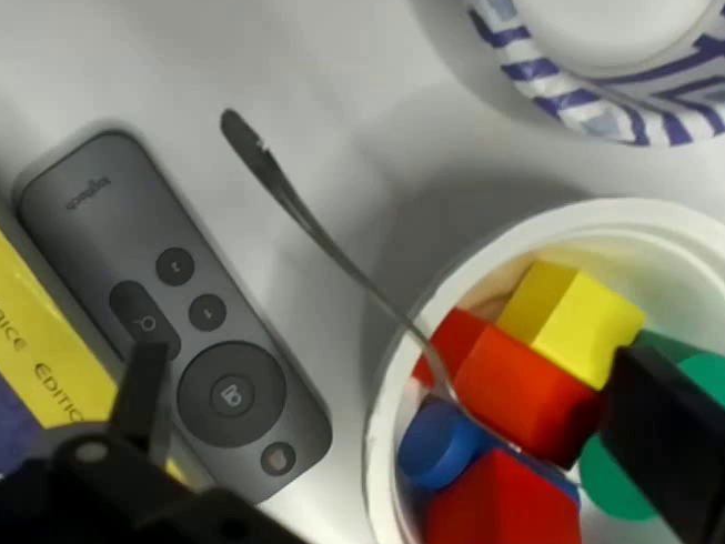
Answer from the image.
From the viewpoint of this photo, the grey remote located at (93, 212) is 25.7 centimetres away.
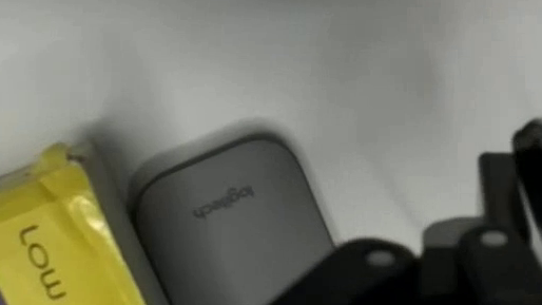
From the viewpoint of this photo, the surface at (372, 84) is 22.7 centimetres away.
